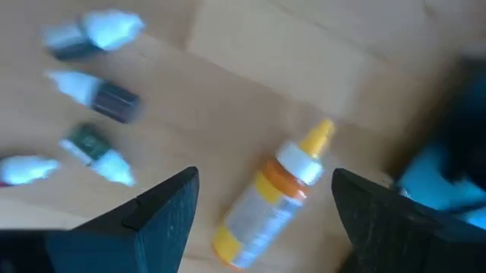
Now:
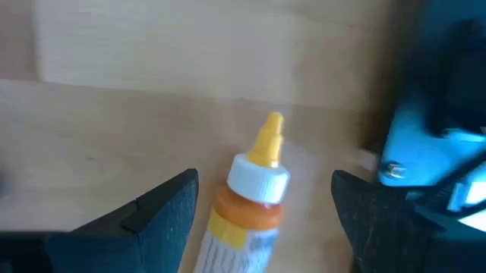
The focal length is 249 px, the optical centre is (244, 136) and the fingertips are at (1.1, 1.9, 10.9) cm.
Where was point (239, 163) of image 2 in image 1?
[290, 145]
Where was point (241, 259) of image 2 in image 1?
[270, 211]
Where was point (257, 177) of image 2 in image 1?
[300, 160]
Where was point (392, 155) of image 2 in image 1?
[406, 182]
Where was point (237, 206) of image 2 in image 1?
[280, 175]
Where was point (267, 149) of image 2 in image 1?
[313, 144]
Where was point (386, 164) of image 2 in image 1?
[399, 187]
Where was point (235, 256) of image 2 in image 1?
[265, 208]
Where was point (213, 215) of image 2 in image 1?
[260, 176]
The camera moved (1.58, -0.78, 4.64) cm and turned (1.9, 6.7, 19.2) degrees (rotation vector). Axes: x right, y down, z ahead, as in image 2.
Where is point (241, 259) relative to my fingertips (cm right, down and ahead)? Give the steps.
Match in image 1: (270, 211)
Lens distortion: small
With the camera's turn undone = (270, 211) rotated by (-1.9, -6.7, -19.2) degrees = (266, 211)
Shift in y = 211 − 259 = -48 px
Pixels from centre = 211 − 136 = 75 px
Depth = (focal length × move down − pixels from centre × move ahead) / shift = (249 × (-0.78) − 75 × 4.64) / (-48) = (-194.22 − 348) / (-48) = -542.22 / (-48) = 11.3 cm
Right of the camera = (x − centre x) × depth / focal length = (241 − 244) × 11.3 / 249 = -0.1 cm
Down from the camera = (y − centre y) × depth / focal length = (259 − 136) × 11.3 / 249 = 5.6 cm
Offset = (right, down, depth) − fingertips = (-0.1, 5.6, 11.3) − (1.1, 1.9, 10.9) = (-1.2, 3.7, 0.4) cm
Between the fingers? no
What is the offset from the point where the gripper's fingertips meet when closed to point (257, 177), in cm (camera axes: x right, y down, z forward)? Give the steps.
Match in image 1: (300, 160)
Lens distortion: small
With the camera's turn undone = (300, 160) rotated by (-1.9, -6.7, -19.2) degrees = (277, 153)
Shift in y = 153 − 177 = -24 px
Pixels from centre = 153 − 136 = 17 px
Depth = (focal length × move down − pixels from centre × move ahead) / shift = (249 × (-0.78) − 17 × 4.64) / (-24) = (-194.22 − 78.88) / (-24) = -273.1 / (-24) = 11.4 cm
Right of the camera = (x − centre x) × depth / focal length = (257 − 244) × 11.4 / 249 = 0.6 cm
Down from the camera = (y − centre y) × depth / focal length = (177 − 136) × 11.4 / 249 = 1.9 cm
Offset = (right, down, depth) − fingertips = (0.6, 1.9, 11.4) − (1.1, 1.9, 10.9) = (-0.5, 0.0, 0.5) cm
Between the fingers? yes
